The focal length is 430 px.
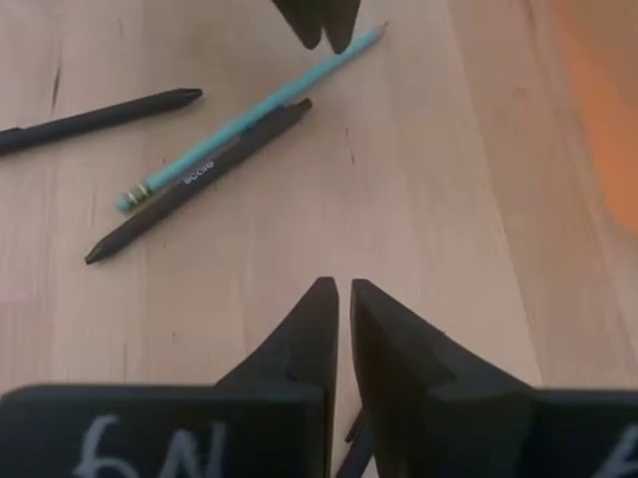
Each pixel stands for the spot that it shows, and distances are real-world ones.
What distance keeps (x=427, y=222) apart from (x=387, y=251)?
1.09 inches

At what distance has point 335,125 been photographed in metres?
0.246

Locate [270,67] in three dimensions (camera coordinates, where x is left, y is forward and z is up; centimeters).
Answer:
(2.9, 25.5, 10.2)

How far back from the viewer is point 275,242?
8.83 inches

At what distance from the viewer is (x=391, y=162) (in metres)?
0.242

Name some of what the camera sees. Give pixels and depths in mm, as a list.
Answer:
- black pen (200,179): 224 mm
- light blue pencil (253,118): 241 mm

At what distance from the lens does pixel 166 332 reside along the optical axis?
207mm

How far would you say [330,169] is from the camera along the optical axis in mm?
238

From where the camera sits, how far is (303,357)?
6.7cm

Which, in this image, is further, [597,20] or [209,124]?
[597,20]

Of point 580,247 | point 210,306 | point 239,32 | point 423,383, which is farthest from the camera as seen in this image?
point 239,32

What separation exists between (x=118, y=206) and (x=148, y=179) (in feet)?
0.068

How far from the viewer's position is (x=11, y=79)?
243mm

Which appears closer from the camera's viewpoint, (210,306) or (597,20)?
(210,306)

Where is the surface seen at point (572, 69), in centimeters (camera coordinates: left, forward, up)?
(-15.3, 26.6, 10.2)

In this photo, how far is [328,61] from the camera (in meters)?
0.255

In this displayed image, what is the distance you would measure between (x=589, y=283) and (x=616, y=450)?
22.4 cm

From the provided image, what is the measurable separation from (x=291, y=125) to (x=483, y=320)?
0.477 ft
